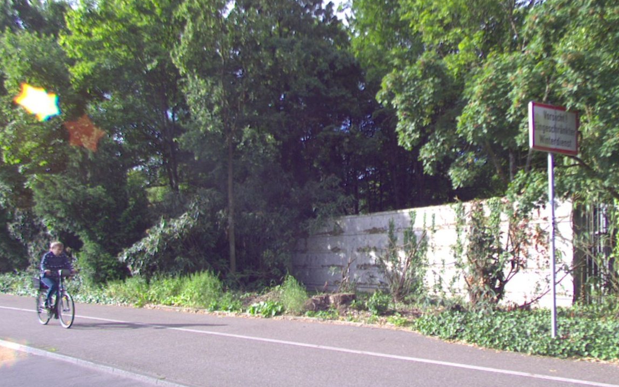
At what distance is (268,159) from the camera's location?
75.5 feet

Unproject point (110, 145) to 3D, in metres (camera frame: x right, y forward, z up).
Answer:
(-6.44, 18.04, 1.48)

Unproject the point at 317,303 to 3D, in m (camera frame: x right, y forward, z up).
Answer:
(0.16, 9.79, -1.97)

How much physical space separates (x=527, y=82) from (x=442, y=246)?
27.2 ft

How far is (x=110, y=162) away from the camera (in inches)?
716

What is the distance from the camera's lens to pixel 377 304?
942 centimetres

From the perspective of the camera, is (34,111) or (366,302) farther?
(34,111)

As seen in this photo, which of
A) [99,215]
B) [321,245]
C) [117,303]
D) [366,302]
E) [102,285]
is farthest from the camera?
[321,245]

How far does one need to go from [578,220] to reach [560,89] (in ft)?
18.8

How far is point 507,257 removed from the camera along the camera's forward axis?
1007cm

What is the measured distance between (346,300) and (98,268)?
10471mm

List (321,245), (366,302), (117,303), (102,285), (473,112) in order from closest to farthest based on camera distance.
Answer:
(473,112) → (366,302) → (117,303) → (102,285) → (321,245)

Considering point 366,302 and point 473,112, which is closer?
point 473,112

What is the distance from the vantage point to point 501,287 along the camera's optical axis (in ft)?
29.5

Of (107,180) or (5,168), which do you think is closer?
(107,180)

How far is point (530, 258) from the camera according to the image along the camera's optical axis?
489 inches

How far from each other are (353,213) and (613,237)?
903 cm

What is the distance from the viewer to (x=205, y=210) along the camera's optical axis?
58.3ft

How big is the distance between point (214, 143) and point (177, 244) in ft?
17.8

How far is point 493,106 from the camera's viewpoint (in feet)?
25.3

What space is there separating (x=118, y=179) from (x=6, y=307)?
7.60 meters

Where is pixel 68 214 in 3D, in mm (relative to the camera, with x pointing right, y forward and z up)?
(-7792, 17886, -703)

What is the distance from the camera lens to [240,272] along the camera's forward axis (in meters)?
17.3
